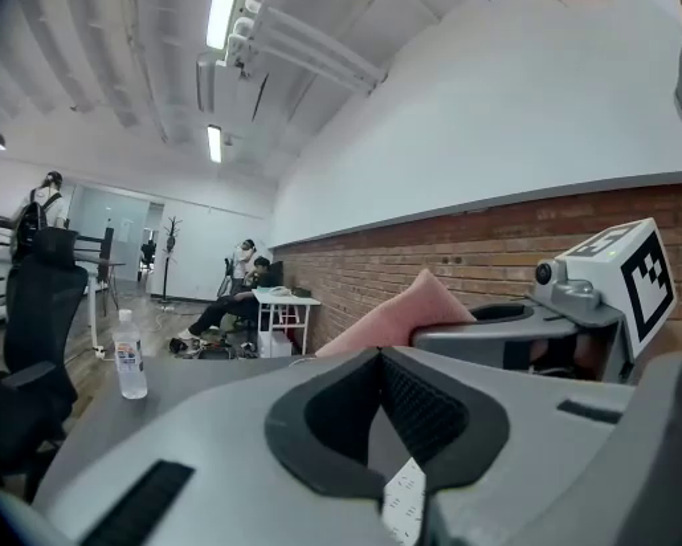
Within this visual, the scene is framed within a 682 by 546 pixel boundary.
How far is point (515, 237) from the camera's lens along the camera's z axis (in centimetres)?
62.2

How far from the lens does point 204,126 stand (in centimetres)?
278.0

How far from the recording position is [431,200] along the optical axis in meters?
0.872

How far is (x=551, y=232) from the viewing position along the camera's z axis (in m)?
0.493

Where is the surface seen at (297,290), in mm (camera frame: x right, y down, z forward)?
(-546, 226, 2532)

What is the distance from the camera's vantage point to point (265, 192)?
4.862 meters

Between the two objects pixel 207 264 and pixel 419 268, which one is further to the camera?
pixel 207 264

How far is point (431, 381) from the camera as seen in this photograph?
0.229 feet

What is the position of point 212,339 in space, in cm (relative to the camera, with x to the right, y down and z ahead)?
(-171.2, 90.6, 248.8)

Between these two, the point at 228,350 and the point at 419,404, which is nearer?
the point at 419,404

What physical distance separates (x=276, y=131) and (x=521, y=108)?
3580 mm

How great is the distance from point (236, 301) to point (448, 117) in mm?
3113

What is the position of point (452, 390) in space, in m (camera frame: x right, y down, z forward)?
(0.038, 0.043, 0.061)

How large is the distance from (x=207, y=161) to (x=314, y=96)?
3.649 metres

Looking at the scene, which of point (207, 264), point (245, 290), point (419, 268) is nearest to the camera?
point (419, 268)

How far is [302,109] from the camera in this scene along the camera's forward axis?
2.327 metres

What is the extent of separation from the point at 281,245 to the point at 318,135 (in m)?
2.078

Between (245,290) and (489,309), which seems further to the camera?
(245,290)

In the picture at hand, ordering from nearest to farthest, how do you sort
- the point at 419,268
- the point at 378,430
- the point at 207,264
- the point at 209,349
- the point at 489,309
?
1. the point at 489,309
2. the point at 378,430
3. the point at 419,268
4. the point at 209,349
5. the point at 207,264

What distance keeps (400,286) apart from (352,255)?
2.091 ft

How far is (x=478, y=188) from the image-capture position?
651mm

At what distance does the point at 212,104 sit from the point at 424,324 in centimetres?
336.8

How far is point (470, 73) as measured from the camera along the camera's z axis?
24.17 inches
